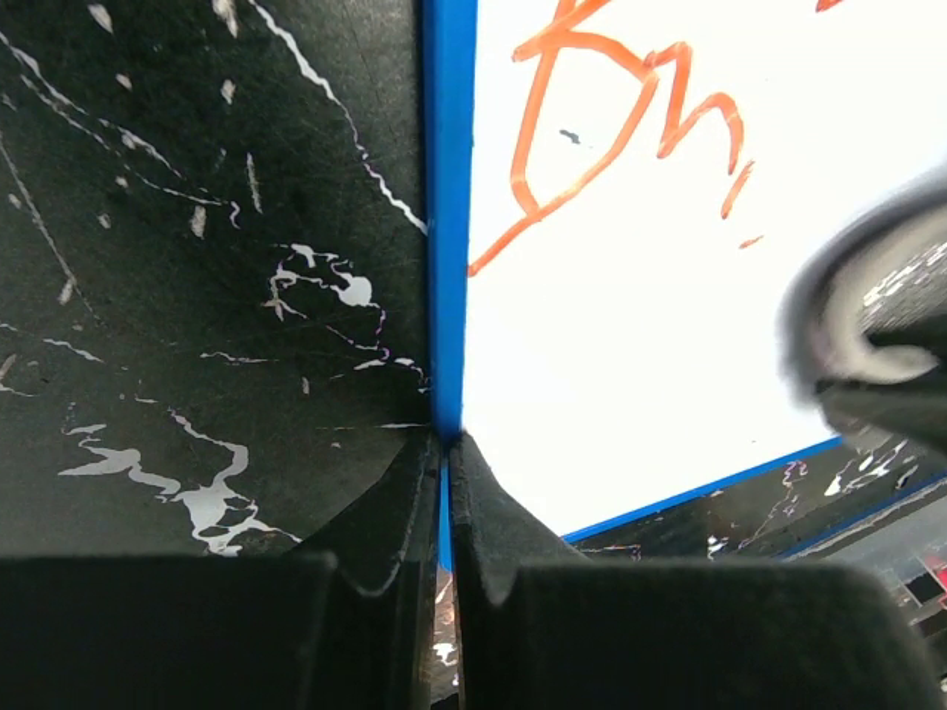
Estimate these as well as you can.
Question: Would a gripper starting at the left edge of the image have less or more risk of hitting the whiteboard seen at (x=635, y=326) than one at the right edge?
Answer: Less

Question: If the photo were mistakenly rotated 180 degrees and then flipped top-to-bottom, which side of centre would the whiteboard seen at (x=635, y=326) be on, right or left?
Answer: Left

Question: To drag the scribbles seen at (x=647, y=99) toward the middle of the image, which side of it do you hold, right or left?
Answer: Left

